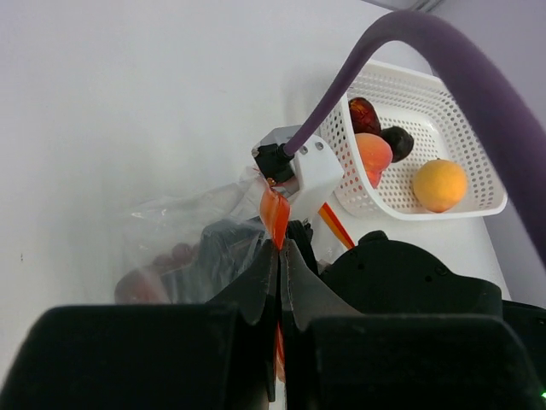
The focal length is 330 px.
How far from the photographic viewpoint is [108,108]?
14.20 inches

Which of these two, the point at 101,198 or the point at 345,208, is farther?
the point at 345,208

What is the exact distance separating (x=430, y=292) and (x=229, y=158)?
32.6 centimetres

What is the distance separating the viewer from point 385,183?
21.30 inches

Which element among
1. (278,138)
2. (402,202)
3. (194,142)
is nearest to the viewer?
(278,138)

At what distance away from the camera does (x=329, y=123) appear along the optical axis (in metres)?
0.465

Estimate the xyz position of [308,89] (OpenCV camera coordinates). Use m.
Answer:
(0.049, -0.182, 0.522)

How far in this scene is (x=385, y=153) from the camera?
1.444 ft

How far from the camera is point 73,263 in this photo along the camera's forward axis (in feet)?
0.998

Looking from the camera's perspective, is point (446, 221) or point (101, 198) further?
point (446, 221)

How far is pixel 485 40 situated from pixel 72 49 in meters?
0.738

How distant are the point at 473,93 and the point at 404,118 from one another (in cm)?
62.0

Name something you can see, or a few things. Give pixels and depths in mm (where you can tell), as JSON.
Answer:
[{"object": "red-orange zip strip", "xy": [275, 214], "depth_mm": 130}, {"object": "purple cable", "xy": [444, 51]}]

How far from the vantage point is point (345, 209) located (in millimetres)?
479

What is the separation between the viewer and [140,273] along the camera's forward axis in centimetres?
32.5

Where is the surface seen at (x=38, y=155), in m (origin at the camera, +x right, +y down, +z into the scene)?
(-0.228, -0.047, 0.315)

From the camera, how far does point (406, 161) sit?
0.585 metres

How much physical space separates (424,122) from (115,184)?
0.562 m
